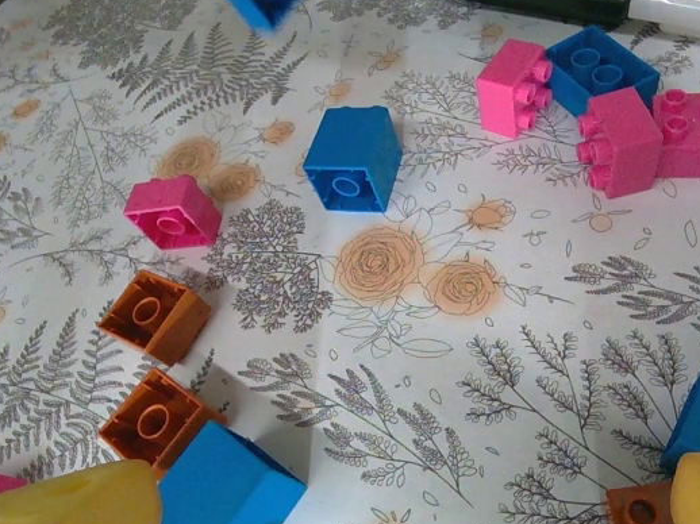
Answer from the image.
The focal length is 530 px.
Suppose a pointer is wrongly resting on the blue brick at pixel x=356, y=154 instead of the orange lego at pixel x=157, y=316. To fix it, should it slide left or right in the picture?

left

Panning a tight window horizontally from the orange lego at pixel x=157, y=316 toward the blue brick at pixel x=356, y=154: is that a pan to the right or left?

right

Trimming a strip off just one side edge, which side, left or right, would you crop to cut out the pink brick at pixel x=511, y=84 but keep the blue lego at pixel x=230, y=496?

right

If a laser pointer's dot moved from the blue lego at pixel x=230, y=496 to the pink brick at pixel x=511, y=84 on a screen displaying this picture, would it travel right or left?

right

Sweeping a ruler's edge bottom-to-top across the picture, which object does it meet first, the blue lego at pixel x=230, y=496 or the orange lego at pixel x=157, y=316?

the blue lego

